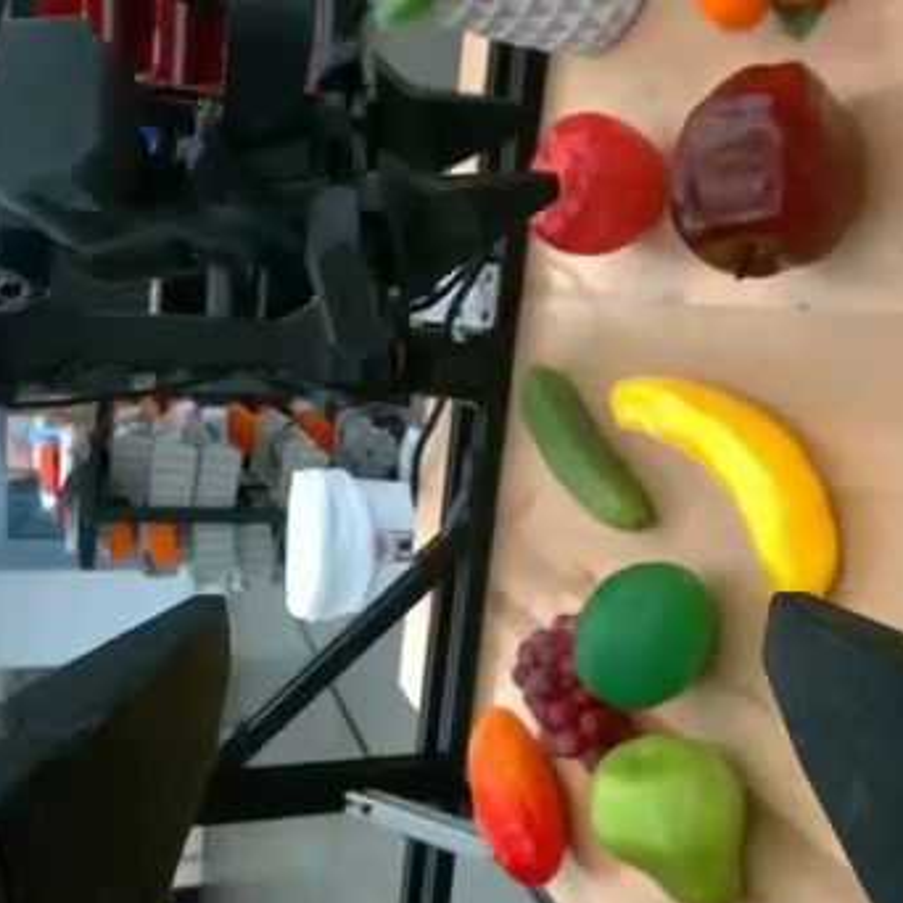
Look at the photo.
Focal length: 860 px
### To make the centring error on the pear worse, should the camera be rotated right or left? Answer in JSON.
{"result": "left"}

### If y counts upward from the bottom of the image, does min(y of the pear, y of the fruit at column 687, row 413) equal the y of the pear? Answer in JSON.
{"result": "yes"}

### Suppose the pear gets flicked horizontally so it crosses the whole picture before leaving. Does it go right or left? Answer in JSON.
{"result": "left"}

